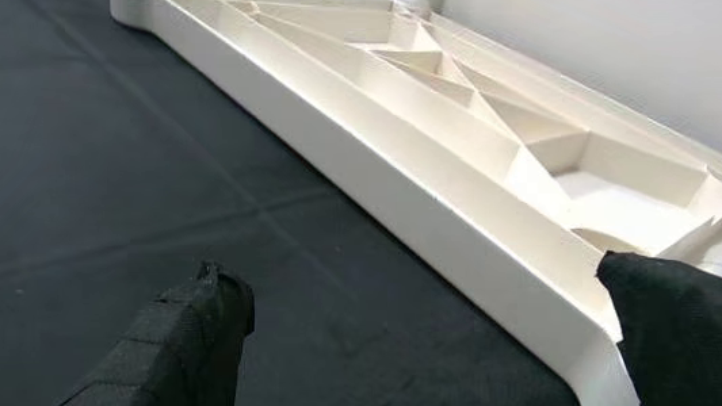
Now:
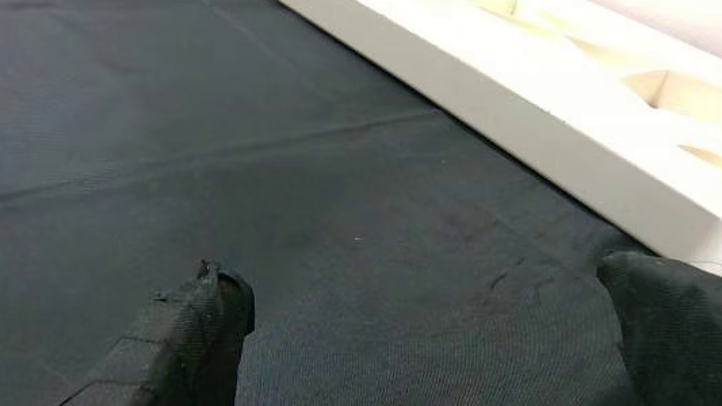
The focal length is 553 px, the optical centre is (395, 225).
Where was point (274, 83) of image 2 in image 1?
[143, 154]
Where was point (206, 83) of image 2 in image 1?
[57, 157]
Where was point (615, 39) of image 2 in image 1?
[543, 95]
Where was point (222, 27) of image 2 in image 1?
[101, 86]
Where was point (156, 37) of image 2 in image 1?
[12, 100]
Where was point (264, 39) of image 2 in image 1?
[148, 100]
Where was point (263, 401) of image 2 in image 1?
out of view
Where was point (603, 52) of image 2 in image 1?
[523, 112]
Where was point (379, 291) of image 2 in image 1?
out of view
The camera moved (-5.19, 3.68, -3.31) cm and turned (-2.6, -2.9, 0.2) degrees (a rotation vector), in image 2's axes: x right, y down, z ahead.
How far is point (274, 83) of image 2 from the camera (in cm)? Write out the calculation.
In image 1: (143, 154)
Lens distortion: small
With the camera's turn undone = (143, 154) rotated by (2.6, 2.9, -0.2) degrees = (174, 131)
Disparity in x = 174 - 274 = -100 px
Pixels from centre = 174 - 395 = -221 px
Depth = (focal length * move right - pixels from centre * move ahead) / disparity = (553 * (-5.19) - (-221) * (-3.31)) / (-100) = (-2870.07 - 731.51) / (-100) = -3601.58 / (-100) = 36.0 cm
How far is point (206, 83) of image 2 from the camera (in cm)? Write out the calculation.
In image 1: (57, 157)
Lens distortion: small
With the camera's turn undone = (57, 157) rotated by (2.6, 2.9, -0.2) degrees = (92, 135)
Disparity in x = 92 - 206 = -114 px
Pixels from centre = 92 - 395 = -303 px
Depth = (focal length * move right - pixels from centre * move ahead) / disparity = (553 * (-5.19) - (-303) * (-3.31)) / (-114) = (-2870.07 - 1002.93) / (-114) = -3873 / (-114) = 34.0 cm
